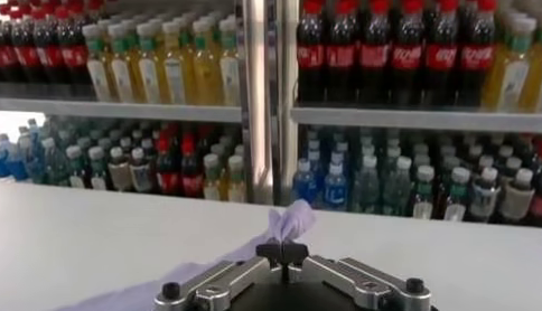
Under 100 inches from the camera, pixel (x=149, y=150)? Yes
how far is pixel (x=246, y=144) from pixel (x=439, y=272) in real life
Roughly is fine. Tell me briefly. Close to 23 inches.
Does pixel (x=246, y=144) lie beyond 80 inches of the camera? No
Estimate the true distance between pixel (x=149, y=150) and pixel (x=495, y=77). Roughly is fine. Tell me briefly. approx 35 inches
Between pixel (x=43, y=10) and pixel (x=495, y=77), which is further from where the shot was taken? Tell me briefly. That's pixel (x=43, y=10).
